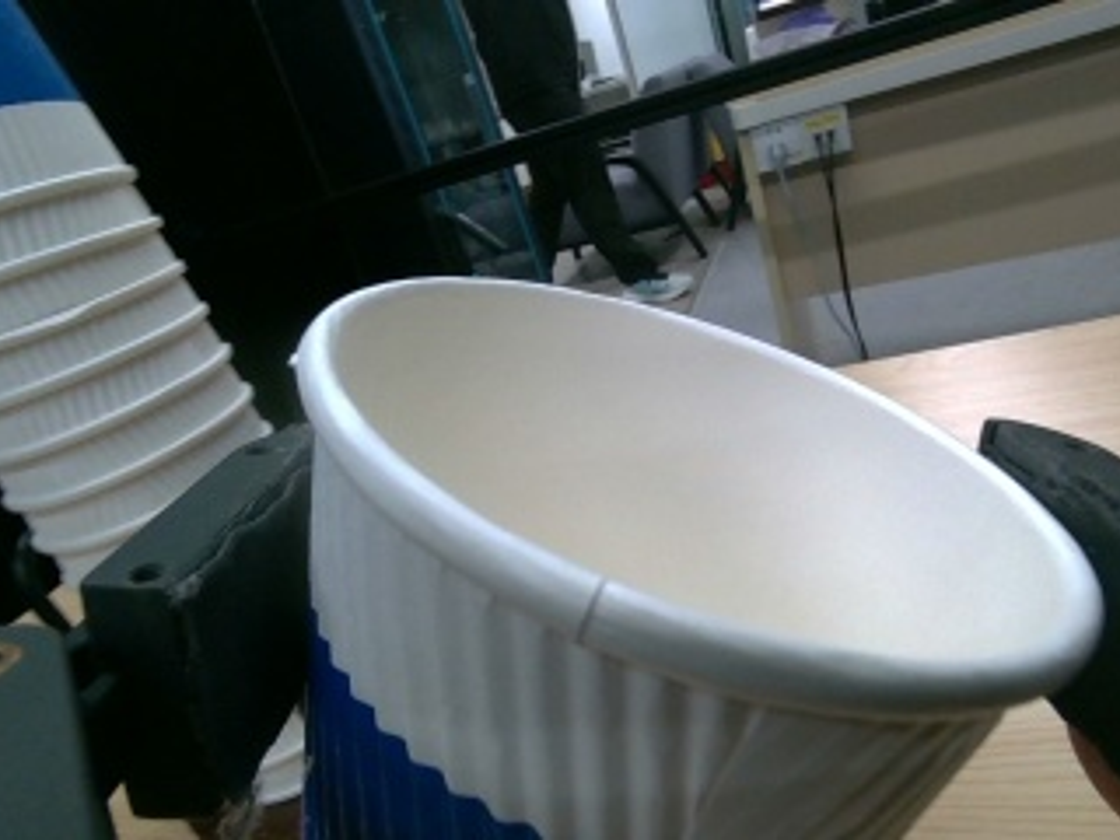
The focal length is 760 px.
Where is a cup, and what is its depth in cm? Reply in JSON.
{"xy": [691, 621], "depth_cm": 4.9}
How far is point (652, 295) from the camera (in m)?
3.017
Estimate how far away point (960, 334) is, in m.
1.913
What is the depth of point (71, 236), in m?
0.205
